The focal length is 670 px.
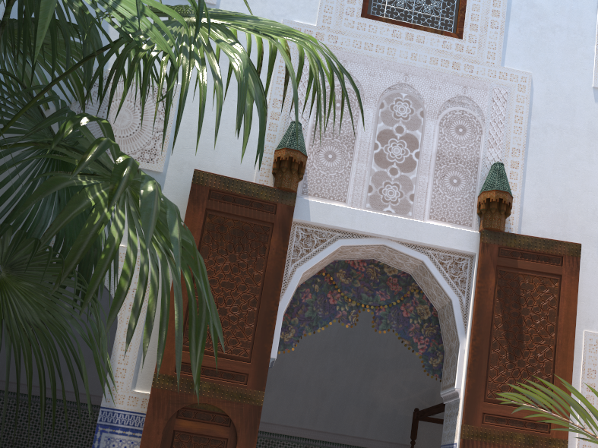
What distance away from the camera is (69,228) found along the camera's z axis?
3.45 meters

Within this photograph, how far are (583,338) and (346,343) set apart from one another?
9.66 feet

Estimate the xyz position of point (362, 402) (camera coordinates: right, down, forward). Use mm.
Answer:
(615, 1703, 6219)

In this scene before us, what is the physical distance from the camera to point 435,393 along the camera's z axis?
20.8 feet

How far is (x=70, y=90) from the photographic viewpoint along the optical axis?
3885 mm

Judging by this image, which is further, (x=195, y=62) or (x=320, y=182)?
(x=320, y=182)

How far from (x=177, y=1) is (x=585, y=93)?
2547 mm

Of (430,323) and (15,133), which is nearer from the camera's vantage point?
(15,133)

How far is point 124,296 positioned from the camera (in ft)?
9.41

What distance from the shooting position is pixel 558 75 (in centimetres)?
438

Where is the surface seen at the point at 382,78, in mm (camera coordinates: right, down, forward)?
(501, -851, 4218)

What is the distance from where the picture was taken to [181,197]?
380 cm

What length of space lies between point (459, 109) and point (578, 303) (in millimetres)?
1359

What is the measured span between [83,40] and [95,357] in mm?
1414

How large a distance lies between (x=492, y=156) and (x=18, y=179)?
265 cm

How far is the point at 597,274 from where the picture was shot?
12.9 feet

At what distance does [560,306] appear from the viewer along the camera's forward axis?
3.69 metres

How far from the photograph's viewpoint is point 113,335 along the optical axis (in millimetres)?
6197

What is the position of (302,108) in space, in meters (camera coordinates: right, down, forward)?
(0.02, -0.66, 4.08)

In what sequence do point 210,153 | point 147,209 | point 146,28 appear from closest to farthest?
point 147,209, point 146,28, point 210,153

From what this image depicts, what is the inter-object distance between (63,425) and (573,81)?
194 inches

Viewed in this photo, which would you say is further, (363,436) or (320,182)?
(363,436)

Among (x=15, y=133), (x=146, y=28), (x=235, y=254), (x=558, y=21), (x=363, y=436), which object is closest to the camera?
(x=146, y=28)
